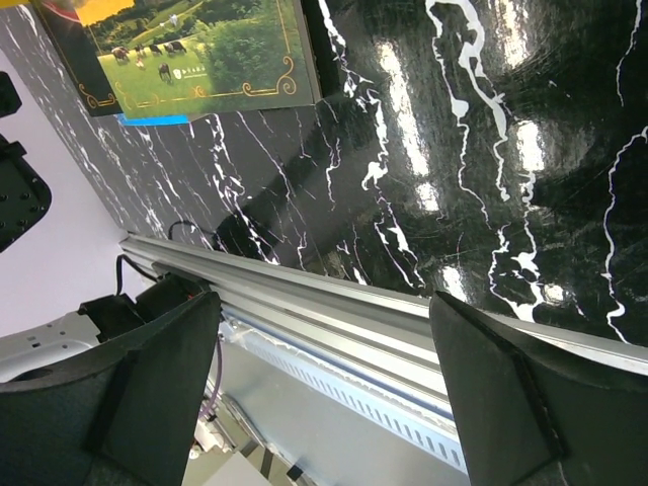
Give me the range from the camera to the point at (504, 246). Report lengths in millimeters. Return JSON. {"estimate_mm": 169}
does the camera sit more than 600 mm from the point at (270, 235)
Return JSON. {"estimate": false}
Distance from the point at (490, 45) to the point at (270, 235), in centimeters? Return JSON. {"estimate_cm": 21.8}
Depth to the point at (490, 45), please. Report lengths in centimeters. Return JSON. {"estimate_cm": 12.9}
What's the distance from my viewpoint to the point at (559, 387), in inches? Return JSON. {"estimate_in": 2.6}
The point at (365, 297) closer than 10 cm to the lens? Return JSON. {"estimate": false}
